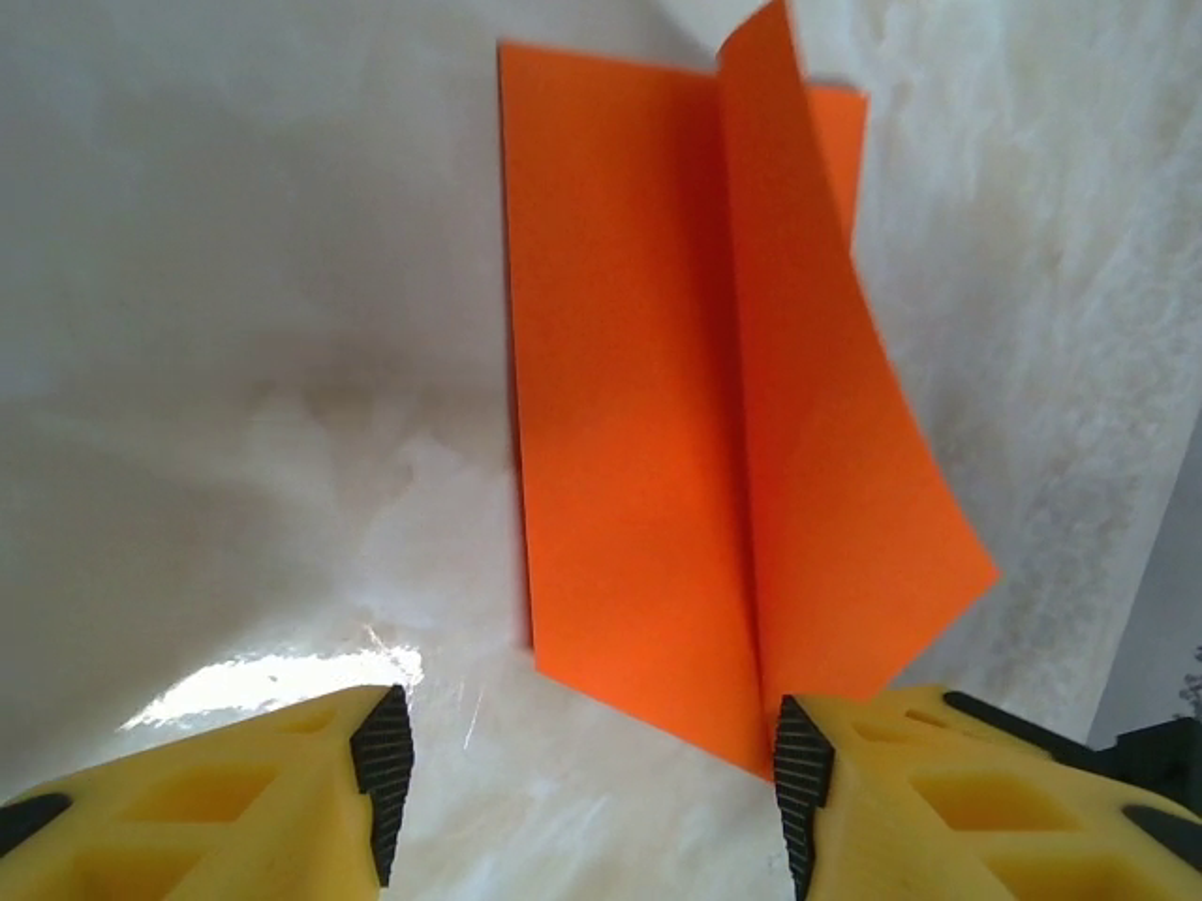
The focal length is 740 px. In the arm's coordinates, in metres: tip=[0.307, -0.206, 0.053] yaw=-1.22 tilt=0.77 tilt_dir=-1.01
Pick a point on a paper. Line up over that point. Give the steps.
Paper: at (639, 430)
Going straight down, the gripper lands at: (429, 611)
Gap right in the picture ≈ 0.046 m
Gap up in the picture ≈ 0.024 m
Picture right, in the arm's axes = (cos(yaw), sin(yaw)) = (cos(-1.22), sin(-1.22)) = (0.344, -0.939)
Picture up, in the arm's axes = (-sin(yaw), cos(yaw)) = (0.939, 0.344)
Move = gap right × picture right + gap up × picture up = 0.046 × (0.344, -0.939) + 0.024 × (0.939, 0.344) = (0.038, -0.035) m
New position = tip + move = (0.307, -0.206) + (0.038, -0.035) = (0.345, -0.241) m
Length of the move = √(0.038² + (-0.035)²) = 0.052 m
Lined up before moving (within 0.02 m)? 0.052 ≥ 0.02, so no
